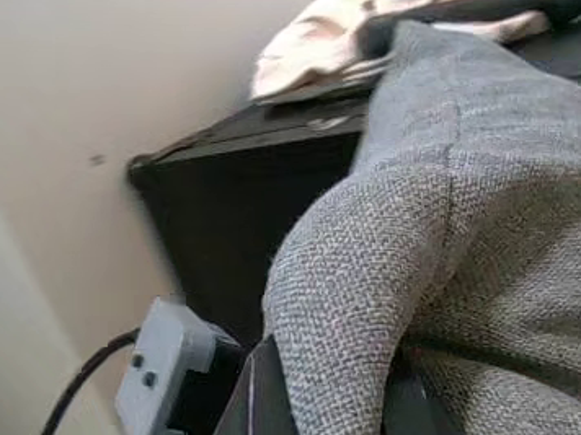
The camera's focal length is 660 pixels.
the depth at the spot at pixel (x=330, y=393) in centimeters? -> The depth is 7.5 centimeters.
the depth at the spot at pixel (x=539, y=336) in centimeters? -> The depth is 10.0 centimeters.
the depth at the spot at pixel (x=162, y=166) in centimeters? -> The depth is 56.6 centimeters.
the depth at the spot at pixel (x=467, y=393) in centimeters? -> The depth is 9.1 centimeters.
the depth at the spot at pixel (x=449, y=108) in centimeters? -> The depth is 14.4 centimeters.
the depth at the spot at pixel (x=330, y=298) in centimeters? -> The depth is 8.4 centimeters.
What's the range from the camera to the spot at pixel (x=514, y=338) in centimeters? -> Somewhere near 10.0 centimeters.
